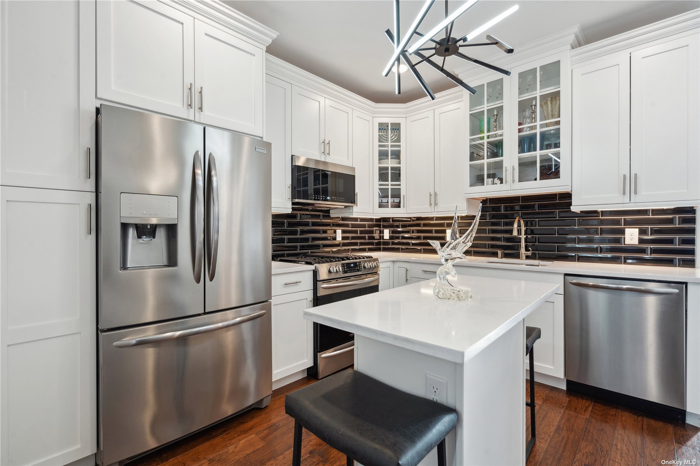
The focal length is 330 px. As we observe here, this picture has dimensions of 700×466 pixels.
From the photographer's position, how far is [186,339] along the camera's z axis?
181 cm

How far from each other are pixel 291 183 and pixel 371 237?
5.30 ft

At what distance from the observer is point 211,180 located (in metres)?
1.89

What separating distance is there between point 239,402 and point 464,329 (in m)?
1.66

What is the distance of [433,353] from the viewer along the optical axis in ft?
2.85

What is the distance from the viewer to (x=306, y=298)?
262 cm

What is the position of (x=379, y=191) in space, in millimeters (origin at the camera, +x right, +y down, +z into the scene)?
(329, -462, 3740)

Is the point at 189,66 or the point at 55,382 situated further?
the point at 189,66

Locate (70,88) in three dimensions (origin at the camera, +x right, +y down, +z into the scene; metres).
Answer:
(-1.32, -0.68, 1.57)

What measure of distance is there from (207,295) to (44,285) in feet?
2.31

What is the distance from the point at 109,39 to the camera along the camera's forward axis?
5.45 ft

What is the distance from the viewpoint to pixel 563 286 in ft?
8.04

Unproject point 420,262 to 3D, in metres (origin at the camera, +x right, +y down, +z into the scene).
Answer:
(0.70, 0.29, 3.28)

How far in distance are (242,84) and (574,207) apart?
264 centimetres

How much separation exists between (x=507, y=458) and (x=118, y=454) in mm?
1795

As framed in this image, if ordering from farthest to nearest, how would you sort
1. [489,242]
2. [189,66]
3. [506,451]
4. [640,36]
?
[489,242] > [640,36] > [189,66] > [506,451]

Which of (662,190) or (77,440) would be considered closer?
(77,440)

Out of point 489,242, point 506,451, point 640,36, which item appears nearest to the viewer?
point 506,451

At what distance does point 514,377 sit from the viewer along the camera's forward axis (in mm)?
1439

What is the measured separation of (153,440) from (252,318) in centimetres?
76

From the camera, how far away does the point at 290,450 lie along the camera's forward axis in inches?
72.1

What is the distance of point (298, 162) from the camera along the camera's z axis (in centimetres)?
290

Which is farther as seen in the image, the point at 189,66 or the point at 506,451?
the point at 189,66
